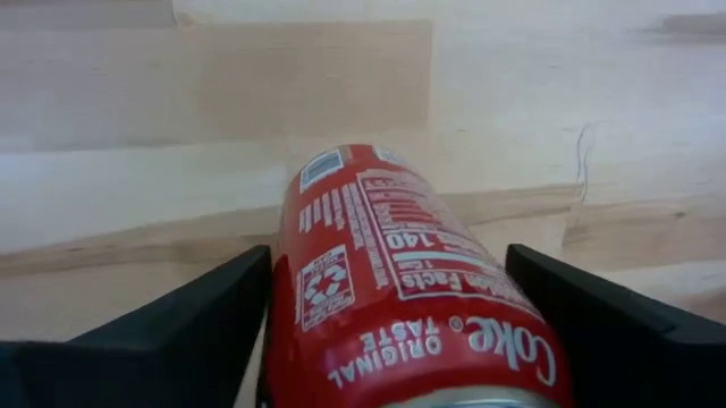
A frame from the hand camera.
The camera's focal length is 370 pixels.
**Question:** fingers to the red Coke can at (396, 282) how far
Round it.
**Answer:** approximately 0.04 metres

